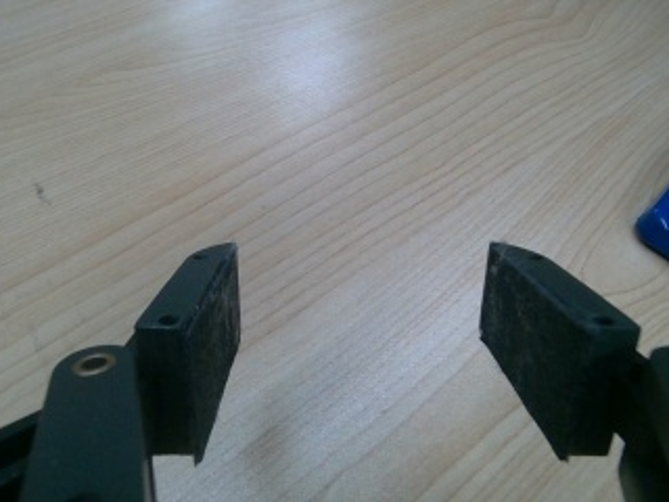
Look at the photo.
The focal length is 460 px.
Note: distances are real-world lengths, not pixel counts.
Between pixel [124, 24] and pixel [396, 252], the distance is 221 mm.
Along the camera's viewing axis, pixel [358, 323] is 157 mm out.
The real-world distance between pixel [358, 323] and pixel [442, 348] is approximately 29 mm.
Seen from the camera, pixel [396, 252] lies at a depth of 174 mm.
